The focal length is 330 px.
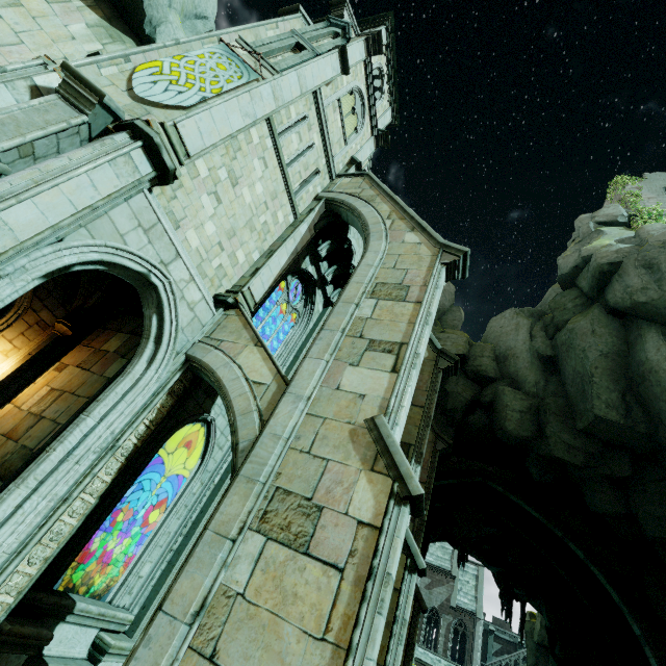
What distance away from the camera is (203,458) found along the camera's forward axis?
382 inches

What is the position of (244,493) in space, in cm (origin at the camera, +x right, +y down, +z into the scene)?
(-137, 247, 511)

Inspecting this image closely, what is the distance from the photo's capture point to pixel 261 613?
4.07m

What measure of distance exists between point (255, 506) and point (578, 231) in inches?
915

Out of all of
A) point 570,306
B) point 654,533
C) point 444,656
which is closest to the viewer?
point 654,533

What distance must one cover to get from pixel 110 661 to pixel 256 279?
926cm

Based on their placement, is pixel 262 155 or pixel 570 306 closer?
pixel 262 155

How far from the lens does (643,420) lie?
1173 centimetres

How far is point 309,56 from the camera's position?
11.7 m

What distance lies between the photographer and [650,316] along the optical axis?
40.7 feet

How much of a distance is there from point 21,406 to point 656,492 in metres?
20.3

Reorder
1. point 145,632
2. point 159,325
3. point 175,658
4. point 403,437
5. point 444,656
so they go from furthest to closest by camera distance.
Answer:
point 444,656 → point 403,437 → point 159,325 → point 145,632 → point 175,658

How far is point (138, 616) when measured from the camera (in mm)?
7969

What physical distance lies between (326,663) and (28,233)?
22.3 ft

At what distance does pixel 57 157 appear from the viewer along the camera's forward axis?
5.42 metres

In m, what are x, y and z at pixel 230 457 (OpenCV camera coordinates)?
(-3.22, 3.91, 10.48)

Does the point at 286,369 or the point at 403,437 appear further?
the point at 286,369

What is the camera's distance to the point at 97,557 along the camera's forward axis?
364 inches

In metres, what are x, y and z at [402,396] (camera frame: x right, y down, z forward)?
(1.25, 1.15, 6.00)

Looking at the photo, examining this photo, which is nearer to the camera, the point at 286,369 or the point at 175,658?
the point at 175,658

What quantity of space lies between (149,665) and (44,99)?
8396 millimetres

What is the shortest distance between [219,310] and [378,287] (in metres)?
4.22

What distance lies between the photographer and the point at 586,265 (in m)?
15.9
